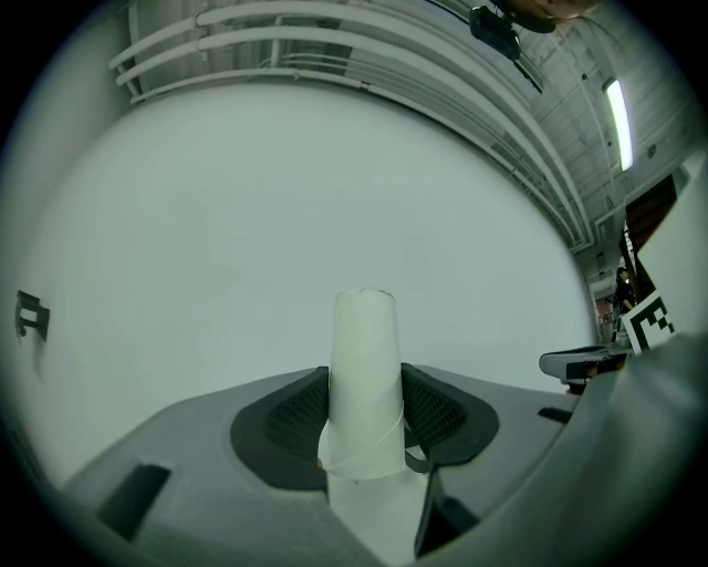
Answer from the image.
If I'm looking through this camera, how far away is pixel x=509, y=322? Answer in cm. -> 39.7 cm
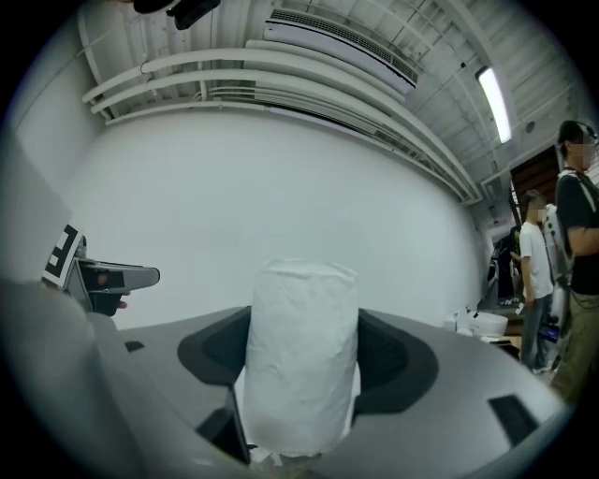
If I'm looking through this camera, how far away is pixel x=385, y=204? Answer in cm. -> 107.4 cm
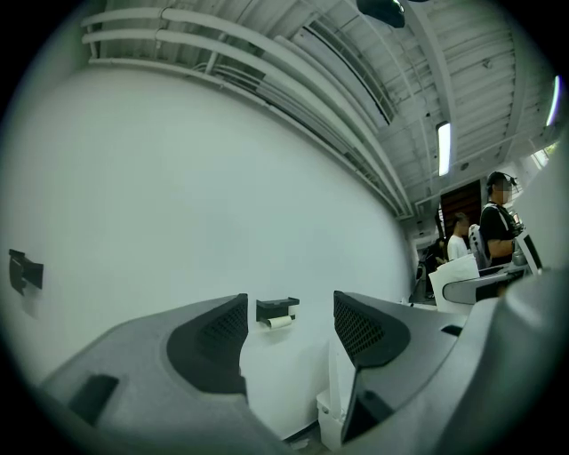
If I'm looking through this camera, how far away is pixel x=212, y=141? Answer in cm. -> 63.7 cm
